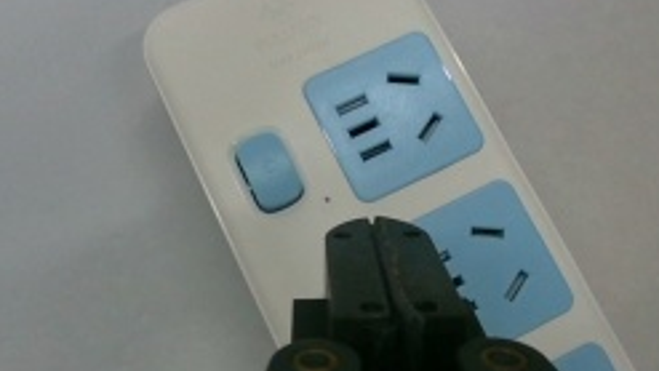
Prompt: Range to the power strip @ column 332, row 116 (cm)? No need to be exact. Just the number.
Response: 14

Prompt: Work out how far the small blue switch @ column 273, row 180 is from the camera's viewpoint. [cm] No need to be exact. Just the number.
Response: 14

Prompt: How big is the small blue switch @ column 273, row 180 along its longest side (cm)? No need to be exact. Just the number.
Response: 2

